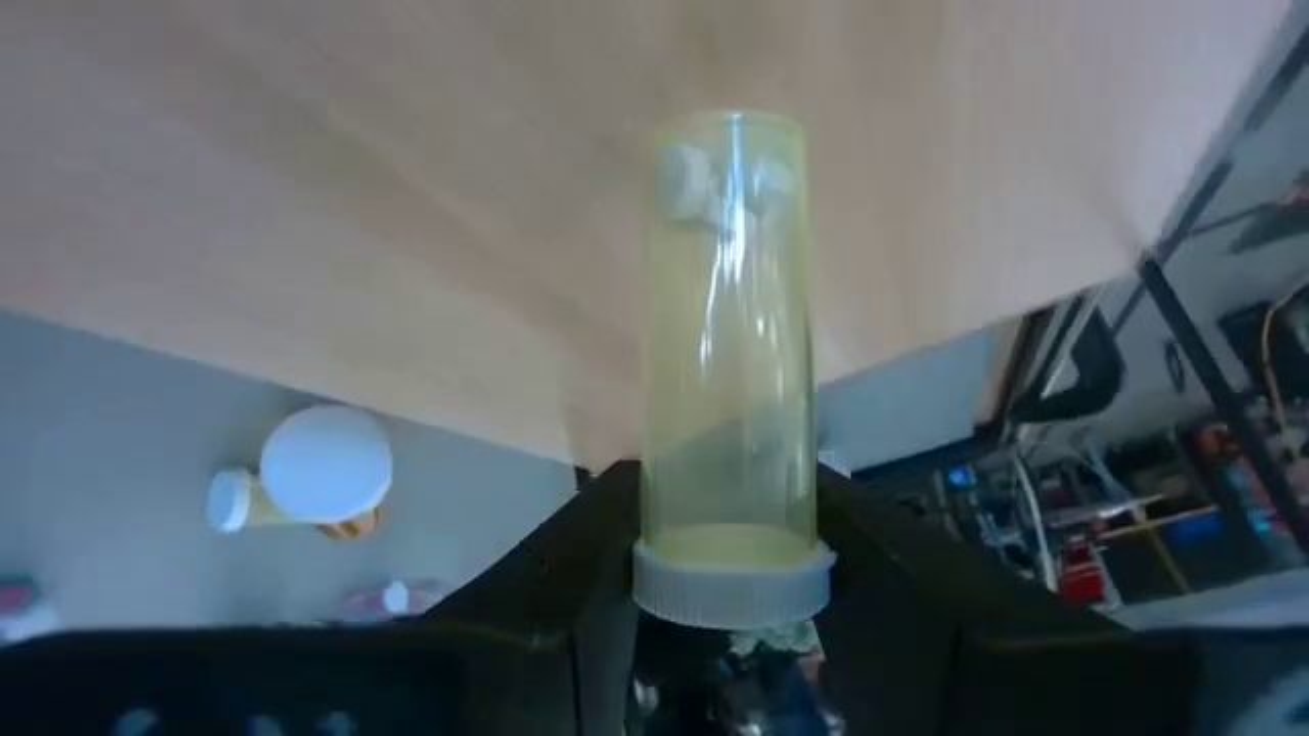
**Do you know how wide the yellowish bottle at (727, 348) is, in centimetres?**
2.2

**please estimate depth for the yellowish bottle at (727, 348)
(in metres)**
0.082

